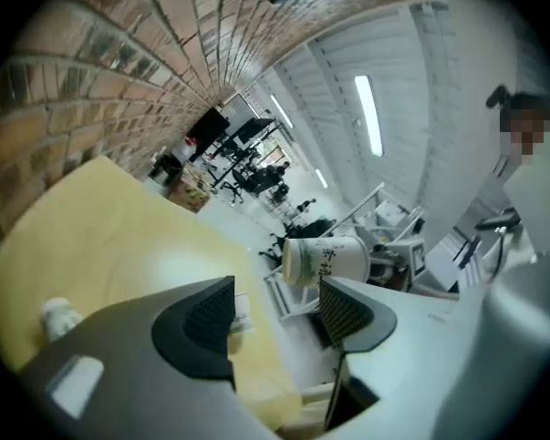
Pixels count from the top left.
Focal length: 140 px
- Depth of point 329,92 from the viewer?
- 168.1 centimeters
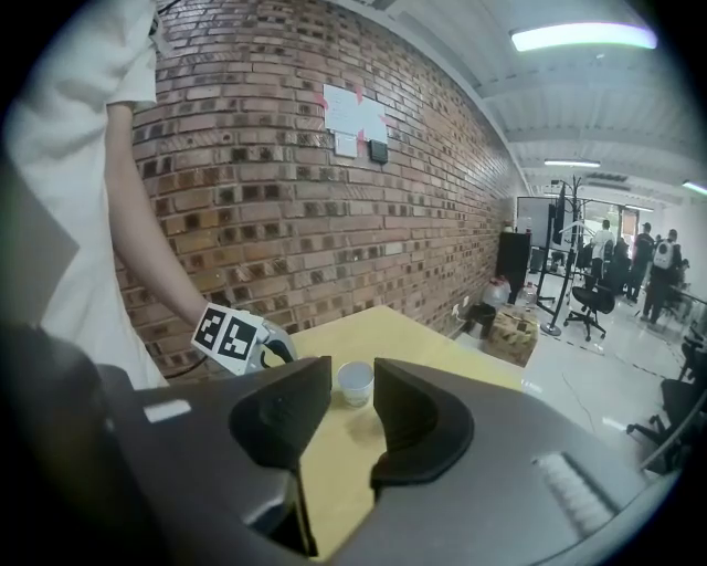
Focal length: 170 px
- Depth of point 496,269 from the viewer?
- 184.1 centimeters
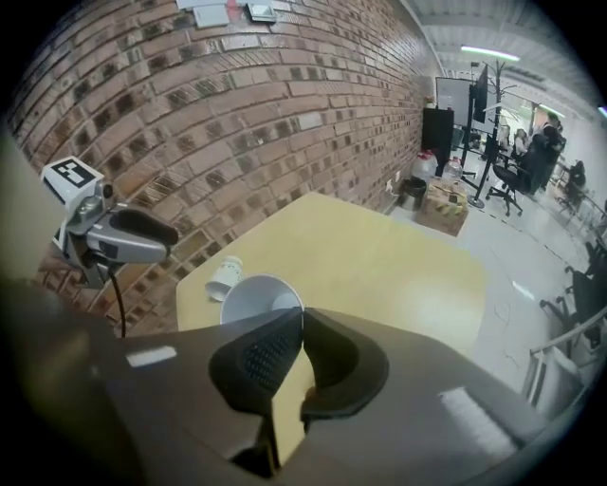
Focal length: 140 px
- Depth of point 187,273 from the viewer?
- 38.9 centimeters
